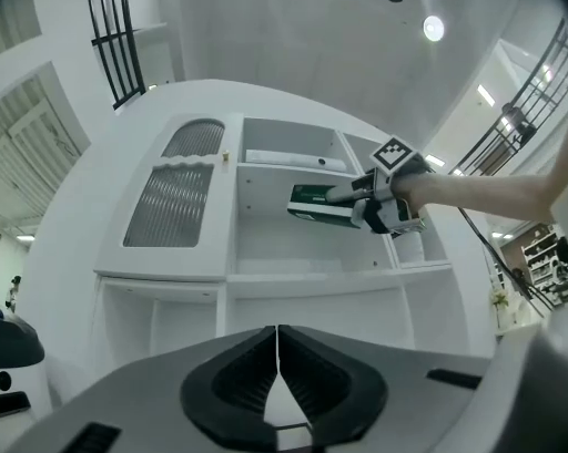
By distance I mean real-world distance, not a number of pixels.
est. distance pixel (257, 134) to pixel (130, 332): 79.9 centimetres.
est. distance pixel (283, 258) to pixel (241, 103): 138.7 centimetres.
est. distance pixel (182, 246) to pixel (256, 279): 16.0 centimetres.
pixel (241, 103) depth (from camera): 123.9 centimetres.
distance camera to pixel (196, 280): 27.1 centimetres.
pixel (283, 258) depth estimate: 57.9 centimetres.
